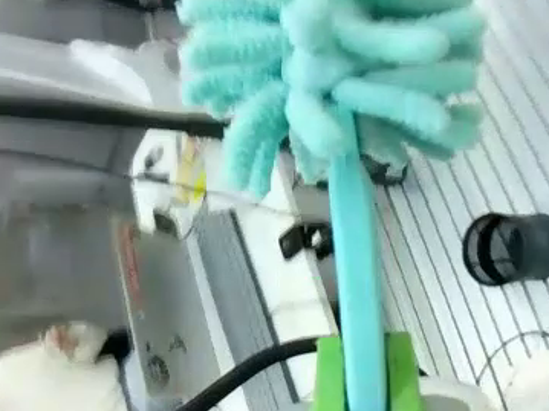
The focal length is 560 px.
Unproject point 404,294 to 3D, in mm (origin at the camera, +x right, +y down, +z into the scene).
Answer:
(181, 124, 755)

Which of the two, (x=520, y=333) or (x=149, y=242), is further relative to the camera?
(x=149, y=242)

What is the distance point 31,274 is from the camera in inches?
94.19

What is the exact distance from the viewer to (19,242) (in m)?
2.44

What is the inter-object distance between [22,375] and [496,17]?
4.589ft

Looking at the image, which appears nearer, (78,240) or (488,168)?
(488,168)

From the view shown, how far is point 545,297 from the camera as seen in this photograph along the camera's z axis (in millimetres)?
575

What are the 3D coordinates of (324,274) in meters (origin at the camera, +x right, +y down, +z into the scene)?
(0.071, 0.097, 0.774)

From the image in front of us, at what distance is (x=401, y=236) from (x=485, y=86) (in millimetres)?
242

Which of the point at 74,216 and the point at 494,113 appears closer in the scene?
the point at 494,113

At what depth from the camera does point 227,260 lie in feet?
3.12

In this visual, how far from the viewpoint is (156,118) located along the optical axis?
0.49 meters

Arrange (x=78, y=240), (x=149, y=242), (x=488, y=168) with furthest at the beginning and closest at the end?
(x=78, y=240)
(x=149, y=242)
(x=488, y=168)

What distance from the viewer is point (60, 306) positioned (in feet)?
7.83

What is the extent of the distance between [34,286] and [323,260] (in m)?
1.99

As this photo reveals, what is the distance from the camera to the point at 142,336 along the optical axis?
2.829 feet

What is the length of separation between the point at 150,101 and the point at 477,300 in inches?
19.64

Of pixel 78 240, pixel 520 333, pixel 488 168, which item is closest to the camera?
pixel 520 333

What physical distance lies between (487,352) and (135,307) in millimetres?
550

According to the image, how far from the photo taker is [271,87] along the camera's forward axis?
12.7cm

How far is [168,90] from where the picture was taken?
0.79 metres

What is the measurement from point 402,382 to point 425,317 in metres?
0.63

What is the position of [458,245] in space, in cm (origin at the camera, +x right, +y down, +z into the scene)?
(23.6, 5.1, 68.8)
